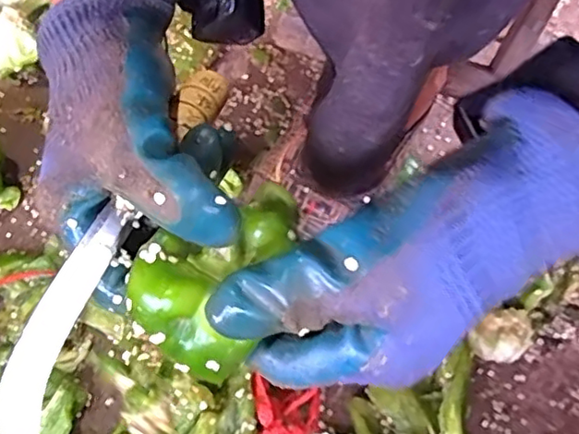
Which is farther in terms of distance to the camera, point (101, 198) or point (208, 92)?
point (208, 92)

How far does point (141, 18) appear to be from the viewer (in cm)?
26.6

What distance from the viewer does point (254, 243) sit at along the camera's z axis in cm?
26.6

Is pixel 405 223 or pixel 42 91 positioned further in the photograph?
pixel 42 91

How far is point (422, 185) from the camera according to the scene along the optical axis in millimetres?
229

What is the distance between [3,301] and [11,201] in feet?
0.270

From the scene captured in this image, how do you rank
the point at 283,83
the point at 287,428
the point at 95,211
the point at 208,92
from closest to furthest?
the point at 95,211 < the point at 208,92 < the point at 287,428 < the point at 283,83

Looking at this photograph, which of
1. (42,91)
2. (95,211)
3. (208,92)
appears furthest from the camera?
(42,91)

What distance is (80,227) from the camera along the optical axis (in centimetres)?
24.6

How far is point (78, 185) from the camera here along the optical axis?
245mm

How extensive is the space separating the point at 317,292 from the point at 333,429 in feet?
0.786

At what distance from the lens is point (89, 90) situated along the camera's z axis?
0.238 m

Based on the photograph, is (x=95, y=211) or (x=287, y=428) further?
(x=287, y=428)

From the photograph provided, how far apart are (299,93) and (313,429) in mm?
285

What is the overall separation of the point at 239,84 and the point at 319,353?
349 mm

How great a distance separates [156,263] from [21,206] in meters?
0.264

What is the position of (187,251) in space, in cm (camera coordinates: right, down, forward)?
(-4.4, 1.5, 25.5)

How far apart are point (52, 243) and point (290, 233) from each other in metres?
0.244

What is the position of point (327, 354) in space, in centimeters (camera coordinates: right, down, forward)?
(1.3, 5.3, 24.4)

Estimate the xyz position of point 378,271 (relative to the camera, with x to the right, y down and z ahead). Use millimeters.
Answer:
(28, 19, 217)

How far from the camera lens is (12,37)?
48.0cm

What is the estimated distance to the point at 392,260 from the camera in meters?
0.217

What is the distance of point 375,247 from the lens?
21.9 centimetres
